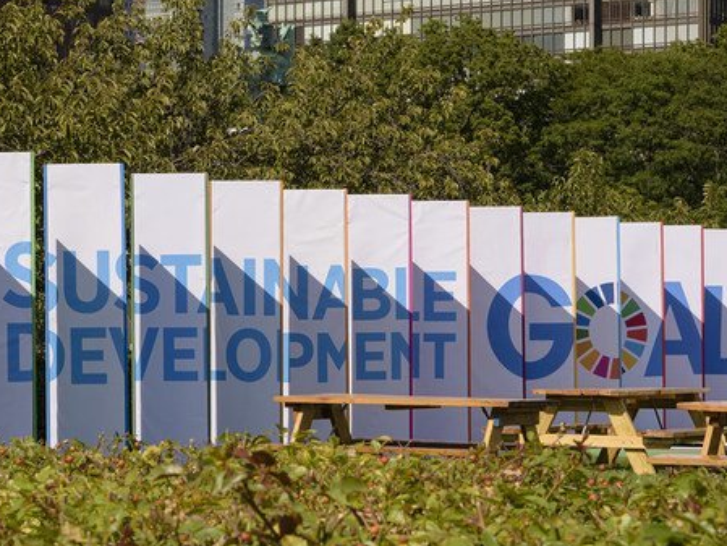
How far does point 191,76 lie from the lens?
120 feet

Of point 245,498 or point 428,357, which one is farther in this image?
point 428,357

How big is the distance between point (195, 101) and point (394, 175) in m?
3.71

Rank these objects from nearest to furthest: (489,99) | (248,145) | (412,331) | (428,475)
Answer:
(428,475) < (412,331) < (248,145) < (489,99)

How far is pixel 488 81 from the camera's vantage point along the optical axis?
75012 millimetres

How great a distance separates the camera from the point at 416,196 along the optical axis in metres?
37.1

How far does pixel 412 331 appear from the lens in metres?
20.0

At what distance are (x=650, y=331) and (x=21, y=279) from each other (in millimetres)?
10221

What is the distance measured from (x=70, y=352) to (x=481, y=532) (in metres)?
11.7

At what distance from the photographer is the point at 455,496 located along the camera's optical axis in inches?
247

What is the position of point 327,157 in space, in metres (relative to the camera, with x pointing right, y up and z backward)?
(-0.60, 1.94, -35.31)

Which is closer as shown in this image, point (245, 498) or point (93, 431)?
point (245, 498)

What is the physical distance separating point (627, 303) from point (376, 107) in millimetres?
13673

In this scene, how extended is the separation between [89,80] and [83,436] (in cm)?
1124

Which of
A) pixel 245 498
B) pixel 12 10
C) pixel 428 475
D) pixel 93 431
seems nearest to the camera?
pixel 245 498

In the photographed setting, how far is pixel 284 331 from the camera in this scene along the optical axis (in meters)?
18.7

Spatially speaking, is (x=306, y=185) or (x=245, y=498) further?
(x=306, y=185)

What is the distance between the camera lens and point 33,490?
6.31 m

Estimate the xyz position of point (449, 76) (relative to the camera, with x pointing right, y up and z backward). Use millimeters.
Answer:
(3155, 7209, -77282)

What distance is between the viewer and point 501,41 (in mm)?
77223

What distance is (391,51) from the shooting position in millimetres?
49428

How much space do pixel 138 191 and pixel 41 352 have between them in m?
6.54

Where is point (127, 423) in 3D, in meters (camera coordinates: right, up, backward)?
(-1.94, -1.24, -17.15)
